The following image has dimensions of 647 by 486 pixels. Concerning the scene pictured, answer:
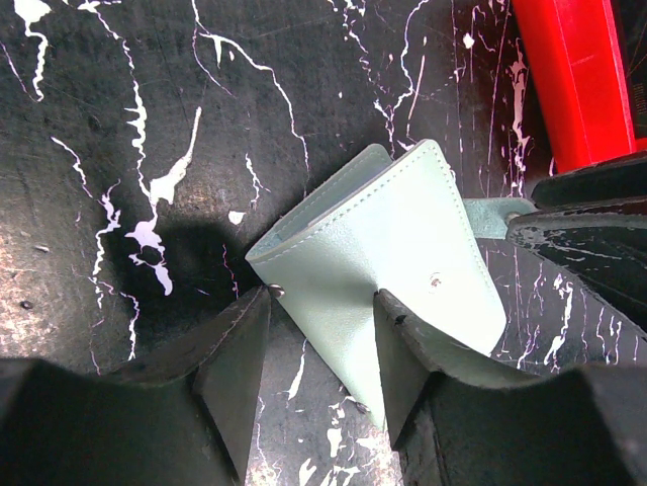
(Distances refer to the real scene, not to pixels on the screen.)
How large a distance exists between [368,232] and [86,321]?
98 millimetres

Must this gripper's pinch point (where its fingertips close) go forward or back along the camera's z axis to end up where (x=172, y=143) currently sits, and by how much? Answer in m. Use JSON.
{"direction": "back", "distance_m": 0.018}

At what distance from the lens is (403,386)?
96 mm

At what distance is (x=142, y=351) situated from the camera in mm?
136

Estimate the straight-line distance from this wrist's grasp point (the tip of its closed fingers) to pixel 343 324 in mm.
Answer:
14

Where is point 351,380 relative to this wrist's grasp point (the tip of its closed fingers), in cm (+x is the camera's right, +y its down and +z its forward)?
(1.3, 3.6, 1.5)

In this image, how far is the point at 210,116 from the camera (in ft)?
0.44

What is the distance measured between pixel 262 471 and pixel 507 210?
5.78 inches

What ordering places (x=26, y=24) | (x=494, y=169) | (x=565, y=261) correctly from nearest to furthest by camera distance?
(x=26, y=24), (x=565, y=261), (x=494, y=169)

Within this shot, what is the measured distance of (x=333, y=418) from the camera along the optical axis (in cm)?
17.6

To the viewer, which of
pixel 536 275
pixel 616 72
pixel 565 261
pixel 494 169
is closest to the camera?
pixel 565 261

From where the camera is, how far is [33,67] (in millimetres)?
112

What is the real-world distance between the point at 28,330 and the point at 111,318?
0.074 ft

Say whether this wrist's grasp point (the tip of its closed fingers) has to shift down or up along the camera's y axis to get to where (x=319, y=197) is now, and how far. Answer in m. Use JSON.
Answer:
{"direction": "up", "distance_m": 0.039}

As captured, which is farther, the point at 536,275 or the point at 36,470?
the point at 536,275

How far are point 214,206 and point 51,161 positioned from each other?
5.0 cm

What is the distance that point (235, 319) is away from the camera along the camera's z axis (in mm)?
109

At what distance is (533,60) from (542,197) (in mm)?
66

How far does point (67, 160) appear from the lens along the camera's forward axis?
11.8cm

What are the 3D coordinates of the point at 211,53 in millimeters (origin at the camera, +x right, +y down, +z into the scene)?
(-38, -65, 132)

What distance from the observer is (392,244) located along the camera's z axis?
14.6 cm

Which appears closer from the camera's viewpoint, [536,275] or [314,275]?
[314,275]

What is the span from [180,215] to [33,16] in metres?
0.07

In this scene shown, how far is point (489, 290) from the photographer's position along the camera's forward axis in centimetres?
17.4

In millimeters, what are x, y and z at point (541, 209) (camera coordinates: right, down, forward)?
(93, -16, 168)

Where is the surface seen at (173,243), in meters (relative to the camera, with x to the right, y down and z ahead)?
(-0.052, -0.001, 0.135)
